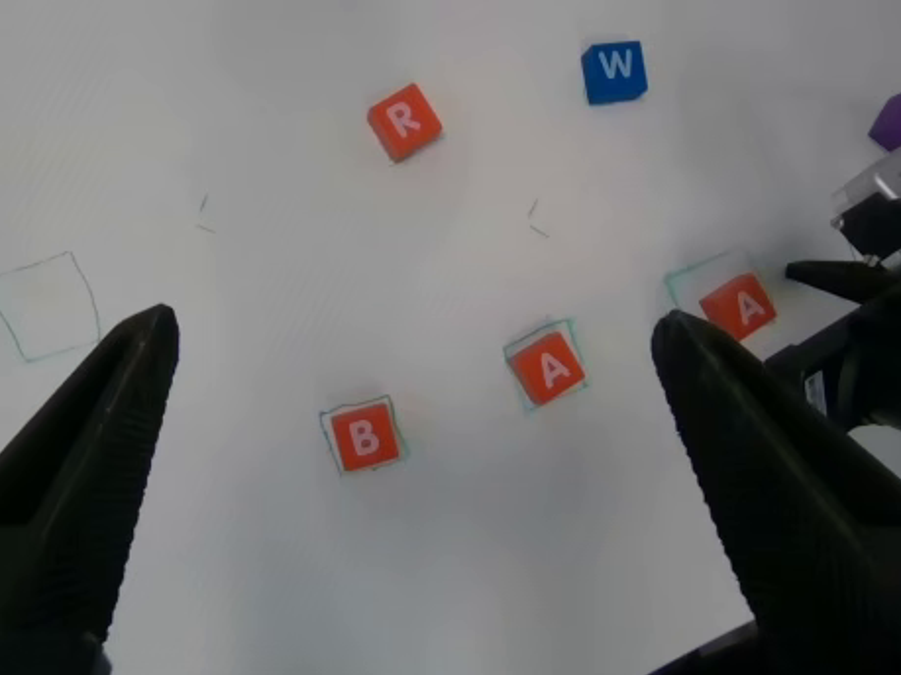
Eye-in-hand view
Q: Let me know the depth of the block seen at (405, 124). Answer in a sentence.
A: The block seen at (405, 124) lies at roughly 13.2 inches from the camera.
Q: Estimate the block seen at (405, 124)'s real width, not how big it looks in the image. Answer in a sentence.
A: The estimated width of the block seen at (405, 124) is 1.3 inches.
